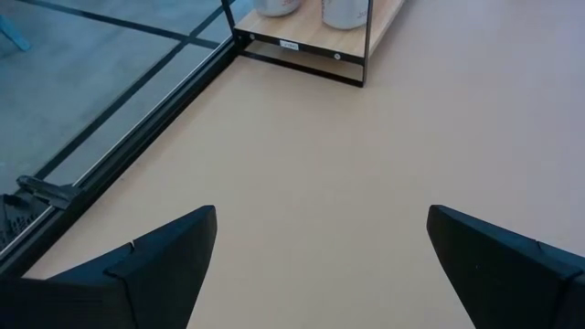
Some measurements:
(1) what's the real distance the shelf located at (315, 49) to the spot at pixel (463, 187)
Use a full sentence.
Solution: The Euclidean distance from the shelf located at (315, 49) to the spot at pixel (463, 187) measures 23.8 cm.
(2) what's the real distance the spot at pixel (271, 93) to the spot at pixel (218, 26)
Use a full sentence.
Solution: The Euclidean distance from the spot at pixel (271, 93) to the spot at pixel (218, 26) measures 185.8 cm.
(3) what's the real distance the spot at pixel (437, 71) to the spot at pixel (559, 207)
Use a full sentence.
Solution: The Euclidean distance from the spot at pixel (437, 71) to the spot at pixel (559, 207) measures 21.3 cm.
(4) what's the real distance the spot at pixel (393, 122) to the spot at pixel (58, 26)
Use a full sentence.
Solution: The Euclidean distance from the spot at pixel (393, 122) to the spot at pixel (58, 26) measures 288.7 cm.
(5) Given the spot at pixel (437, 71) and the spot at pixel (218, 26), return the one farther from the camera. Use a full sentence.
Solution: Of the pair the spot at pixel (437, 71) and the spot at pixel (218, 26), the one farther out is the spot at pixel (218, 26).
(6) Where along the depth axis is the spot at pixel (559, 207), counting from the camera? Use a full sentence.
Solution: The spot at pixel (559, 207) sits 27.8 cm from the camera.
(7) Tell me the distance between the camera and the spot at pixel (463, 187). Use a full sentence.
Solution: The range from the camera to the spot at pixel (463, 187) is 29.9 cm.
